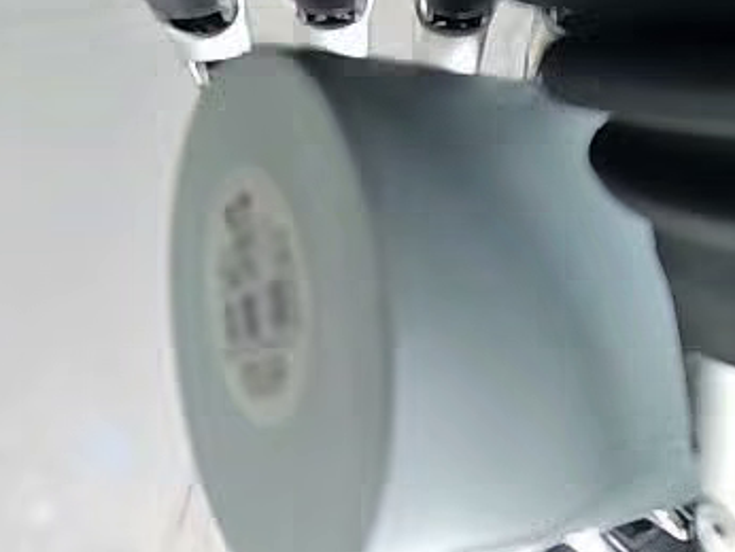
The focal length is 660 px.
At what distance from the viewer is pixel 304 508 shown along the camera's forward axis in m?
0.101

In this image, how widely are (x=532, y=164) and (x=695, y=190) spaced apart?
0.127ft

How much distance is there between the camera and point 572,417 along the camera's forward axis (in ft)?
0.317

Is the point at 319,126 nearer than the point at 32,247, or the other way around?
the point at 319,126

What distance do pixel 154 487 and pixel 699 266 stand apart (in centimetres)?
66.4

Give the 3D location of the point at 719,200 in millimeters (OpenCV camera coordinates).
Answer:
(35, -7, 63)

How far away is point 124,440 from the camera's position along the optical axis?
2.139ft

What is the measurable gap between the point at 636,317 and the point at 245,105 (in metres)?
0.069

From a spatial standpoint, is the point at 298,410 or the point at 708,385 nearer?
the point at 708,385

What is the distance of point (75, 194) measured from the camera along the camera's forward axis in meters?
0.698

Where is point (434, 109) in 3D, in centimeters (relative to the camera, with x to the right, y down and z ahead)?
(1.0, -2.5, 10.3)

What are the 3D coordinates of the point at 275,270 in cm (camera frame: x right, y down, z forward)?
(-1.5, -0.1, 10.9)

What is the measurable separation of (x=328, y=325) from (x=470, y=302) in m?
0.022

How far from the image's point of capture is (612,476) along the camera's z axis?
104mm

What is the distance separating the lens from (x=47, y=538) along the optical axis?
1.952 feet

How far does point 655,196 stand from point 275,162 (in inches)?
2.32

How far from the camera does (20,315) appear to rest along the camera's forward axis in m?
0.641

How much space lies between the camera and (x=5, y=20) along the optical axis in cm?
70.0

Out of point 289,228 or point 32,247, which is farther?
point 32,247

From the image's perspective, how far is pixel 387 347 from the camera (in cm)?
8.8

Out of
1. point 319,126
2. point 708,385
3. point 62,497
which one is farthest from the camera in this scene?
point 62,497

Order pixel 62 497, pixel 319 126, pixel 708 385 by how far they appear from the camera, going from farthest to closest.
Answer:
pixel 62 497 → pixel 319 126 → pixel 708 385
